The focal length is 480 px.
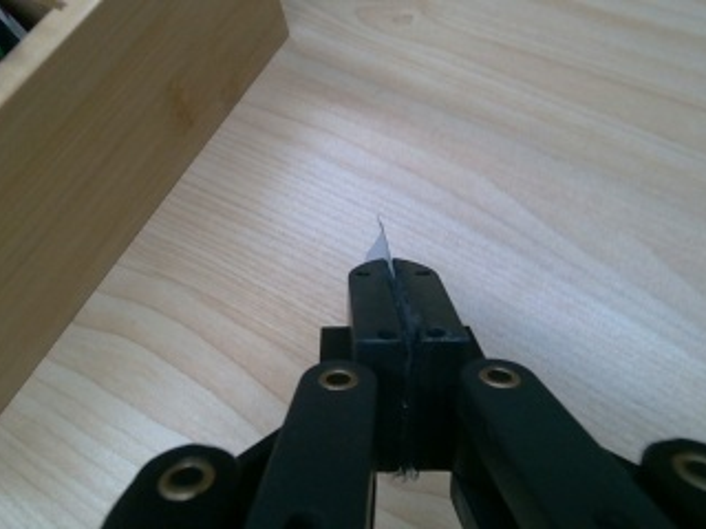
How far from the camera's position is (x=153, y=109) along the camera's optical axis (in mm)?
175

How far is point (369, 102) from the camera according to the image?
0.681 ft

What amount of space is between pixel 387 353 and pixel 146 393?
0.12 meters

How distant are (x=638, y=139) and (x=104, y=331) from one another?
0.22 metres

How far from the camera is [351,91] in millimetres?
211

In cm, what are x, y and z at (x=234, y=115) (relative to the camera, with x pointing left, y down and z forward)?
(5.3, -6.7, 21.3)

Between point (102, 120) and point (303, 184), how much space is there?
7.5 cm

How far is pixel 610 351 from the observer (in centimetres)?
15.7

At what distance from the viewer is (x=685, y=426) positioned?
14.7cm

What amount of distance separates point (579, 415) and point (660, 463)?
10.4cm

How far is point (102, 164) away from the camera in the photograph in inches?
6.54

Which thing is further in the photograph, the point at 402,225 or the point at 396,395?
the point at 402,225

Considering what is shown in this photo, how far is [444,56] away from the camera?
0.697 feet

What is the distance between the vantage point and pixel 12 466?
16.5 cm

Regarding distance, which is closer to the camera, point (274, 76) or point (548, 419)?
point (548, 419)

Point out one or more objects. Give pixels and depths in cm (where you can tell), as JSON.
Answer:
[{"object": "tea bag", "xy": [382, 241]}, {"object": "box wall", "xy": [23, 210], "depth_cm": 14.7}]

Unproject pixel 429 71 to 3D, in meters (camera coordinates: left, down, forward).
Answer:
(-0.033, -0.085, 0.210)

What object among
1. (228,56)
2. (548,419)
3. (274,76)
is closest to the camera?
(548,419)
